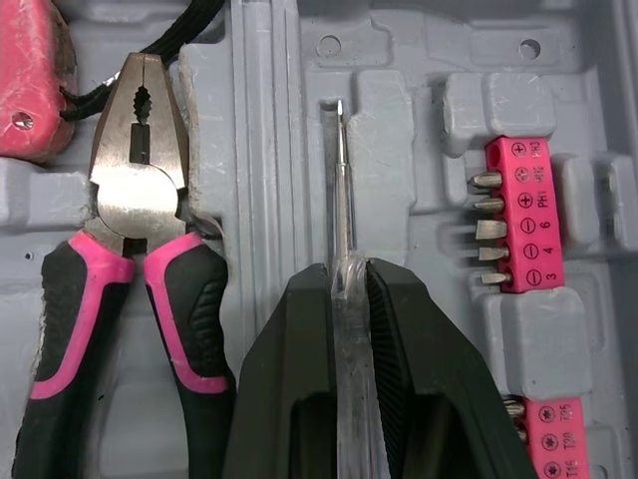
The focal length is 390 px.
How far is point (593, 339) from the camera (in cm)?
12.9
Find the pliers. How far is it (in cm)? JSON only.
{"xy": [138, 177], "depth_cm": 11.2}
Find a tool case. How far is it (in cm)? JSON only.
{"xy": [435, 79], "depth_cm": 12.9}
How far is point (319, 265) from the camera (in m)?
0.103
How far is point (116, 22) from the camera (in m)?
0.124
